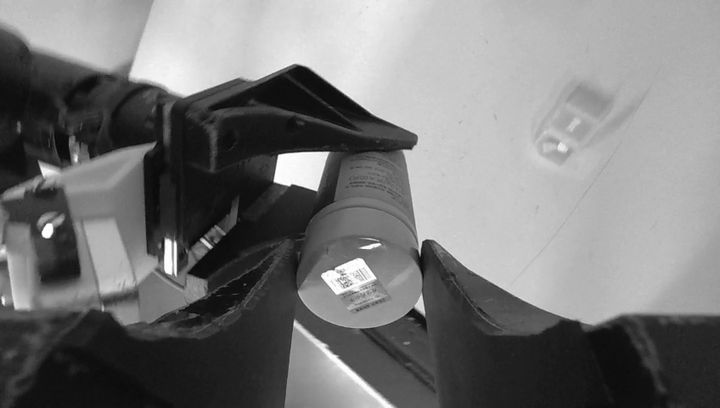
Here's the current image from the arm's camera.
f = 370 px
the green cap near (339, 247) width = 42 mm
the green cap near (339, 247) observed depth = 129 mm
